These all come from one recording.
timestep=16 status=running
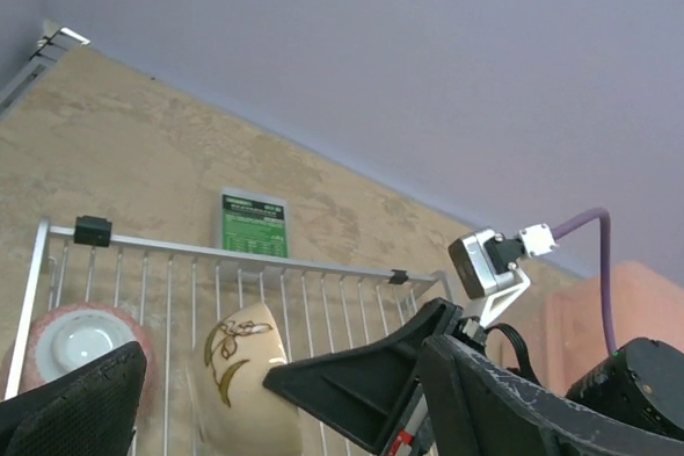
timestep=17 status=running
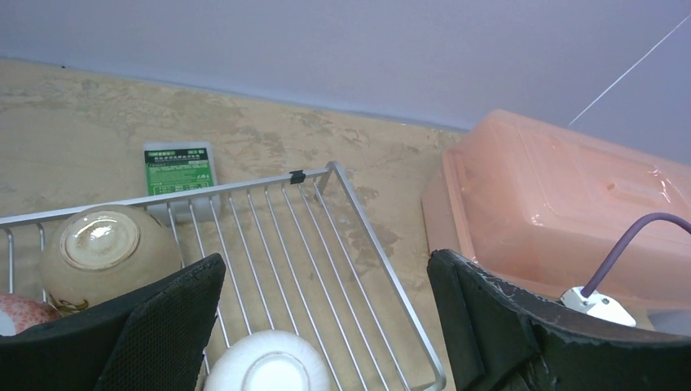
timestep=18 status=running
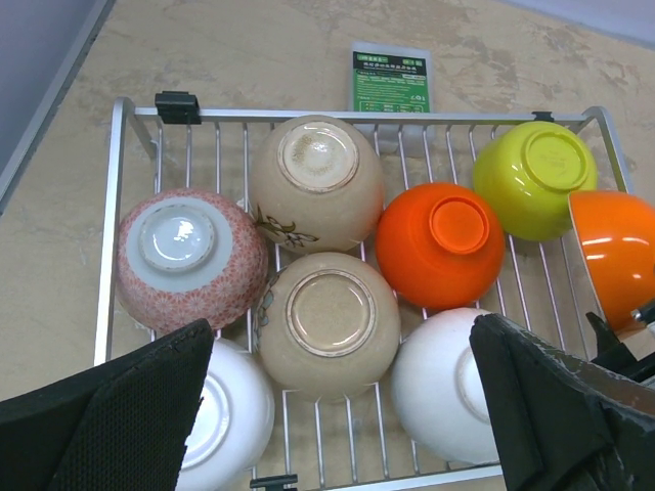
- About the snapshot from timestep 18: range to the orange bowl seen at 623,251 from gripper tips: 0.206 meters
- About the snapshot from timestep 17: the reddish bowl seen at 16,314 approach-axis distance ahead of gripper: 0.036 meters
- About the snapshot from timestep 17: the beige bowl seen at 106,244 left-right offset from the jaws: left by 0.207 meters
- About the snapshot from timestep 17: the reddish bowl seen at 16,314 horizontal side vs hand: left
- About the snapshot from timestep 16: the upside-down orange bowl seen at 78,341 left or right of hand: left
